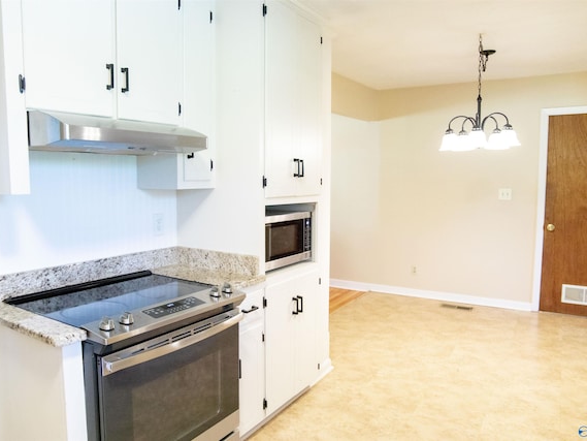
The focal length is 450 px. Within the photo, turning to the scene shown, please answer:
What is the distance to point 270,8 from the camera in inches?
94.0

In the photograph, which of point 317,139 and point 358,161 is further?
point 358,161

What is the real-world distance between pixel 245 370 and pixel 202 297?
0.56m

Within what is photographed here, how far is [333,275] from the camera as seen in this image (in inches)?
231

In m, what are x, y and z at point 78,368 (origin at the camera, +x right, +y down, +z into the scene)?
(-0.75, 0.51, 1.54)

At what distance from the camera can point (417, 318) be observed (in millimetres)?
4546

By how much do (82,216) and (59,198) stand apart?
0.14 metres

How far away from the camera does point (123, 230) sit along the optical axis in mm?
2407

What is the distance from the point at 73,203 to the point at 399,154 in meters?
4.02

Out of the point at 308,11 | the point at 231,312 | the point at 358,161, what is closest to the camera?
the point at 231,312

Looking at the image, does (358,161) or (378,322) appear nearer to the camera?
(378,322)

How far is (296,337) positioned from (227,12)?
1900mm

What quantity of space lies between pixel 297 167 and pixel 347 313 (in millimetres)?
2470

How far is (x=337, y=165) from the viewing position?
18.8ft

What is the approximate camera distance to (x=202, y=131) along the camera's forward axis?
237cm

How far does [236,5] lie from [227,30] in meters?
0.13

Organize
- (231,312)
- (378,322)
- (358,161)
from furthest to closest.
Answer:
(358,161), (378,322), (231,312)

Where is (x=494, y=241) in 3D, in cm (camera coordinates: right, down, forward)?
(221, 23, 490)

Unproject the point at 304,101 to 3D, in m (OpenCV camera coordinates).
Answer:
(0.07, -0.73, 2.75)

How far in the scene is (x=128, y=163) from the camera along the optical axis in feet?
7.90

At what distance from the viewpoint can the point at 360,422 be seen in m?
2.61

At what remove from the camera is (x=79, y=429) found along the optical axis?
5.09ft

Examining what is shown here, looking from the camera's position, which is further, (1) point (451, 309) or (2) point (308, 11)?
(1) point (451, 309)
